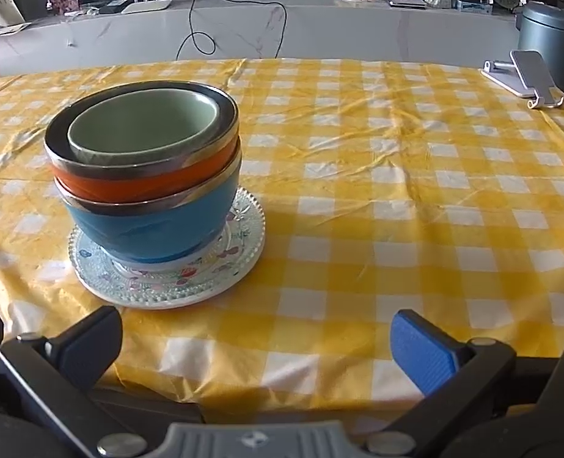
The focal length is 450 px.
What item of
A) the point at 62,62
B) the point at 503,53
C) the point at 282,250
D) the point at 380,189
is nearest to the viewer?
the point at 282,250

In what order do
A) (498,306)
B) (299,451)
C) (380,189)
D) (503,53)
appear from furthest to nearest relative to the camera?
(503,53), (380,189), (498,306), (299,451)

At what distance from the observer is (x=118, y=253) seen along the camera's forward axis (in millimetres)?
273

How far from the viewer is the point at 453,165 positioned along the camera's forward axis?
420 millimetres

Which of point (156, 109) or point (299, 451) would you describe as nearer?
point (299, 451)

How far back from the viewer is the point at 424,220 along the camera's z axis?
1.153 ft

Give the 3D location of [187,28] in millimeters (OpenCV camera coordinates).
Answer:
(-346, -741, 1556)

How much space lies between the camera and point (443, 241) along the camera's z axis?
13.06 inches

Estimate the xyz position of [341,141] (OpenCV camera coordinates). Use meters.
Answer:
(0.061, -0.088, 0.459)

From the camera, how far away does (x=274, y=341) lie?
266 millimetres

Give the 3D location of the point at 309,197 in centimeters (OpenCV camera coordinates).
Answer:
(2.3, -2.6, 38.2)

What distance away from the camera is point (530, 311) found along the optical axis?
0.887 ft

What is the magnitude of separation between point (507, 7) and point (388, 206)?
64.09 inches

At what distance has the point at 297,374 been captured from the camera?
24.8cm

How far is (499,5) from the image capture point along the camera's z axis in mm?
1503

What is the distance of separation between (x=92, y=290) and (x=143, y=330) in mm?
46

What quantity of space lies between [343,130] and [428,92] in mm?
171

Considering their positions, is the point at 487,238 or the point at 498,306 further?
the point at 487,238

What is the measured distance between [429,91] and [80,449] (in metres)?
0.601

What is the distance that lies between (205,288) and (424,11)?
152.9cm

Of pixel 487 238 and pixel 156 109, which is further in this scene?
pixel 487 238

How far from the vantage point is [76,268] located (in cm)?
29.5

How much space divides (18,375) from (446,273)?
0.284 meters
